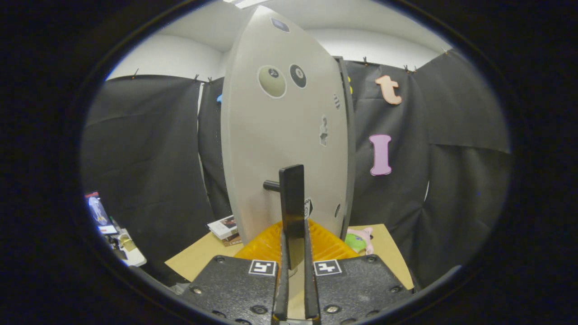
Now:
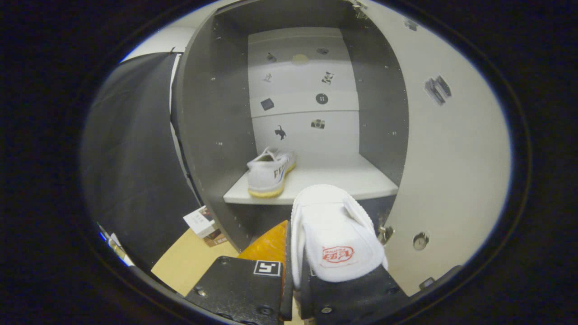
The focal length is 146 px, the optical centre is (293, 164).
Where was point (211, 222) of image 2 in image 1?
[231, 228]
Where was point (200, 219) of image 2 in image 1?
[222, 227]
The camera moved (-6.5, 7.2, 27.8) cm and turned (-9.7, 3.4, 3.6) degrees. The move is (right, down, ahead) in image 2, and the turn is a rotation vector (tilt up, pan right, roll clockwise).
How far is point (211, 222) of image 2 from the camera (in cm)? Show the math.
Same point in image 1: (231, 228)
Lens distortion: too large to triangulate
Estimated depth: about 43.2 cm
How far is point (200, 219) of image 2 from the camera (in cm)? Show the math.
Same point in image 1: (222, 227)
Lens distortion: too large to triangulate
Estimated depth: about 43.9 cm
